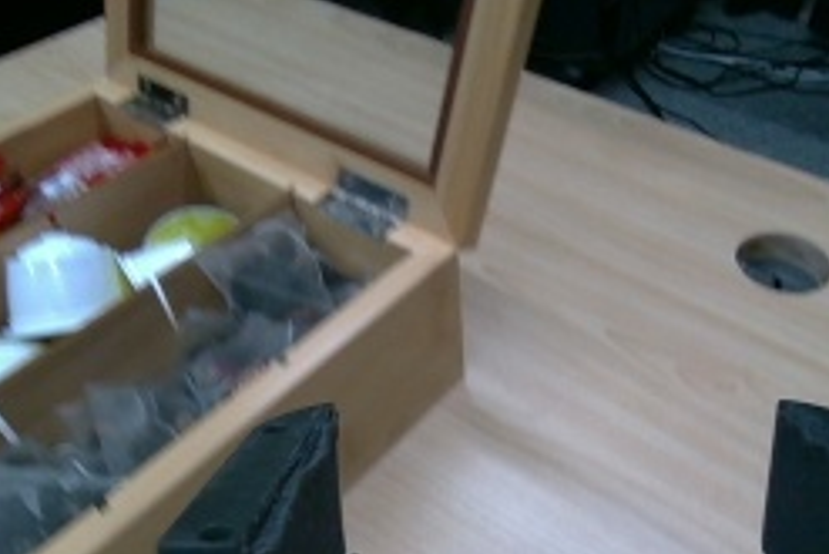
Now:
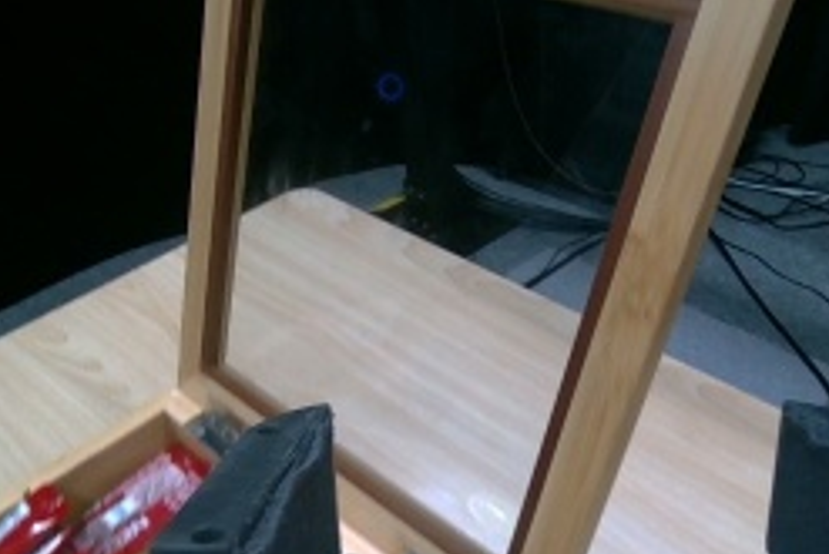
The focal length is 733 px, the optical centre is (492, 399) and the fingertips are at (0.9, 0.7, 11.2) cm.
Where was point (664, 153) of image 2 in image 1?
out of view
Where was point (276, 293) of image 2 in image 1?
out of view
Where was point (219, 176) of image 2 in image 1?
out of view
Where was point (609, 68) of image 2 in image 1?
out of view
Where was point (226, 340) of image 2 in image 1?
[152, 27]
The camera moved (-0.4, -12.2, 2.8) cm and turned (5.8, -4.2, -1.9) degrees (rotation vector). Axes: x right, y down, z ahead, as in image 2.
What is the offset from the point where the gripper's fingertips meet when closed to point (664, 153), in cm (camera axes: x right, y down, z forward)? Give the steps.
In image 1: out of view, so can't triangulate
Depth by eye: about 19.3 cm
Right of the camera = (x - centre x) * depth / focal length = (664 - 492) * 19.3 / 733 = 4.5 cm
Down from the camera = (y - centre y) * depth / focal length = (153 - 399) * 19.3 / 733 = -6.5 cm
Offset = (right, down, depth) - fingertips = (4.5, -6.5, 19.3) - (0.9, 0.7, 11.2) = (3.6, -7.2, 8.1) cm
Would closing now pinch that exact spot? no
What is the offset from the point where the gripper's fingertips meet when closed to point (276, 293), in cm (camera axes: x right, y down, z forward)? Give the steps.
In image 1: out of view, so can't triangulate
Depth by eye: about 31.8 cm
Right of the camera = (x - centre x) * depth / focal length = (276 - 492) * 31.8 / 733 = -9.4 cm
Down from the camera = (y - centre y) * depth / focal length = (293 - 399) * 31.8 / 733 = -4.6 cm
Offset = (right, down, depth) - fingertips = (-9.4, -4.6, 31.8) - (0.9, 0.7, 11.2) = (-10.3, -5.3, 20.6) cm
Would closing now pinch that exact spot? no
